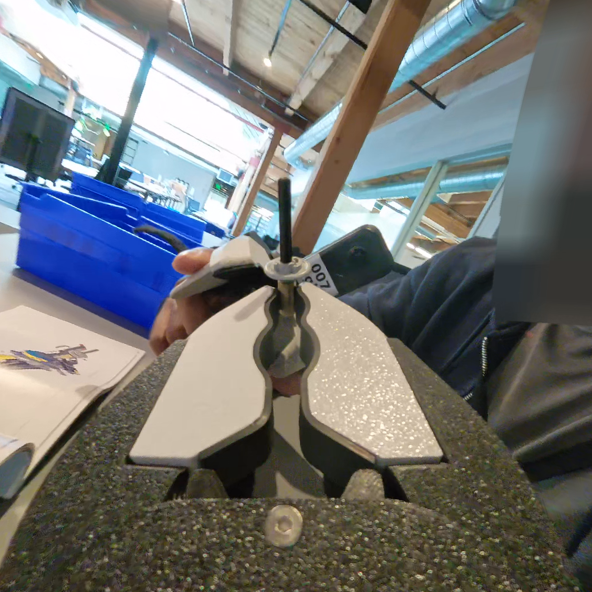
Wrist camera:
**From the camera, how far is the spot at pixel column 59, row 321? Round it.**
12 in

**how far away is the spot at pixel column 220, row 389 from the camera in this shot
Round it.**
3 in

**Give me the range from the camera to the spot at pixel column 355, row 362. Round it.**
3 in

